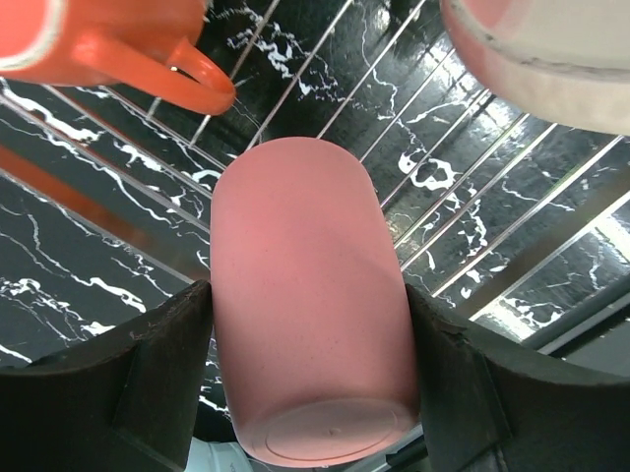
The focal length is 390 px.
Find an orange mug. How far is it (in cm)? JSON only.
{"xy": [86, 43], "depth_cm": 12.2}
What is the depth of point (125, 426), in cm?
7.5
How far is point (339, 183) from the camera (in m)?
0.142
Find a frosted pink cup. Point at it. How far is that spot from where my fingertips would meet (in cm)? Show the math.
Where the fingertips would meet: at (311, 289), depth ≈ 14.9 cm
Frosted pink cup: at (316, 348), depth ≈ 10.2 cm
Forward = object depth - fingertip depth = 10.2 - 14.9 = -4.7 cm
Right of the fingertips ≈ 0.2 cm
Down from the fingertips ≈ 1.0 cm
Total distance = √(forward² + right² + down²) = √((-4.7)² + 0.2² + 1.0²) = 4.8 cm
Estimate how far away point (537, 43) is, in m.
0.107
